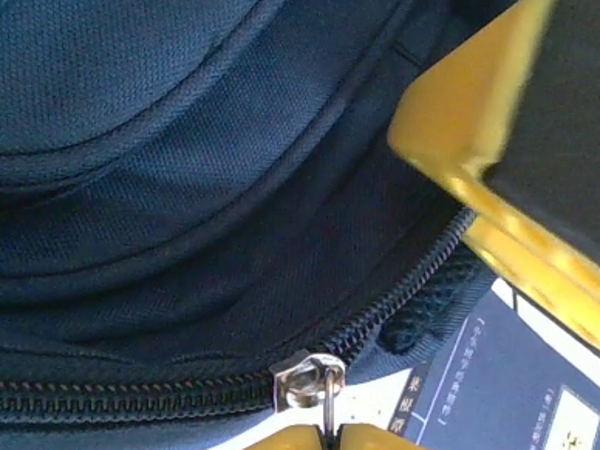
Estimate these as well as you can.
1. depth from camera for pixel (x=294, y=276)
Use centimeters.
about 13.7 centimeters
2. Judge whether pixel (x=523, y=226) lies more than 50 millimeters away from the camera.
yep
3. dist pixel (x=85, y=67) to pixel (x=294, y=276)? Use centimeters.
about 6.1 centimeters
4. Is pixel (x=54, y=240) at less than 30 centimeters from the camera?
yep
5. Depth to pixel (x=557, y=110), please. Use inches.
about 3.6 inches
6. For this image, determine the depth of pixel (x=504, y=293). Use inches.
about 11.0 inches
